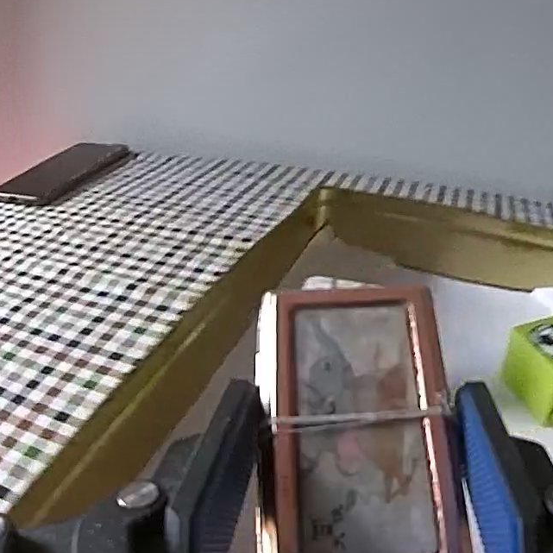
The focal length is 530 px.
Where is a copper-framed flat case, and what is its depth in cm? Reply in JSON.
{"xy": [362, 440], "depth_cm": 10.4}
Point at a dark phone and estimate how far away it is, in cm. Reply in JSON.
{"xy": [60, 172], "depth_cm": 43.9}
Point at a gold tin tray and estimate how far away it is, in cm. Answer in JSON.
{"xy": [198, 336], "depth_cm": 20.0}
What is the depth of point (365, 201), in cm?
32.1
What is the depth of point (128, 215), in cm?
38.9
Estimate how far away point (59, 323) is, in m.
0.26
